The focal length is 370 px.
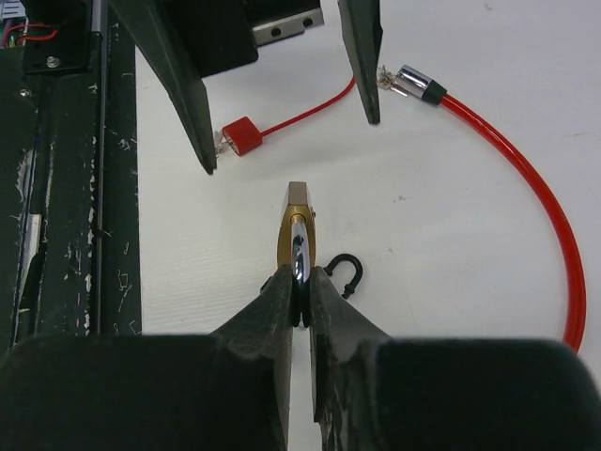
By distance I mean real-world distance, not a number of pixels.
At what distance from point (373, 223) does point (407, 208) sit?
1.61 inches

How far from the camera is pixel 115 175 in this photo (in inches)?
15.21

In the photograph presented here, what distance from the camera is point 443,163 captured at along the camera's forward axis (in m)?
0.407

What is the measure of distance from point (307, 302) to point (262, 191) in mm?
286

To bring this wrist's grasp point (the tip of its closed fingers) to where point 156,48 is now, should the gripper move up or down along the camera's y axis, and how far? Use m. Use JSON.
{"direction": "up", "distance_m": 0.104}

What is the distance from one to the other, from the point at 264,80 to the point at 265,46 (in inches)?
2.33

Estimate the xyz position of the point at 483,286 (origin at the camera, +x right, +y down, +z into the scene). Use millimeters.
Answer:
(171, 54, 349)

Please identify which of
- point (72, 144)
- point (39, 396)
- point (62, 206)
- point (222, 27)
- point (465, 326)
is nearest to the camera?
point (39, 396)

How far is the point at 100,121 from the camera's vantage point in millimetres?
409

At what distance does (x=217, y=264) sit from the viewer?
1.130ft

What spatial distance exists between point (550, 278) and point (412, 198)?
153 millimetres

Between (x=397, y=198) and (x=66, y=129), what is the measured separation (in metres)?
0.367

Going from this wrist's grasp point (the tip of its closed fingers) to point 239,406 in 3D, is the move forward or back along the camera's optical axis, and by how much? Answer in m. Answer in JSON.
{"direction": "back", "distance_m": 0.111}

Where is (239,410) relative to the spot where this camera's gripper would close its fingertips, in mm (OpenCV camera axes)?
(-6, 0, -111)

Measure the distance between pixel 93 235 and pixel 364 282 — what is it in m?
0.263

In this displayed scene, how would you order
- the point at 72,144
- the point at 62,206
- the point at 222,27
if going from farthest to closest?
the point at 72,144, the point at 62,206, the point at 222,27

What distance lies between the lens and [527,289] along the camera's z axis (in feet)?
1.146

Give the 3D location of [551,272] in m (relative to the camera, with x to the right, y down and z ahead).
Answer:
(0.244, 0.042, 0.359)

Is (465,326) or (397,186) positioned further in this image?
(397,186)

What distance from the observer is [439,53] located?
0.481m

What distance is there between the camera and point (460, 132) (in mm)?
426

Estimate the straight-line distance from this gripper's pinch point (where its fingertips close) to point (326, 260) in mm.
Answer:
202

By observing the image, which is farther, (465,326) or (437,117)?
(437,117)

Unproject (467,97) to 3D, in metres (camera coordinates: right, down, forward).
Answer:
(0.201, -0.163, 0.450)

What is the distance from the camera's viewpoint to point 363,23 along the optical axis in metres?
0.168

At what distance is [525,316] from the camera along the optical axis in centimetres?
33.8
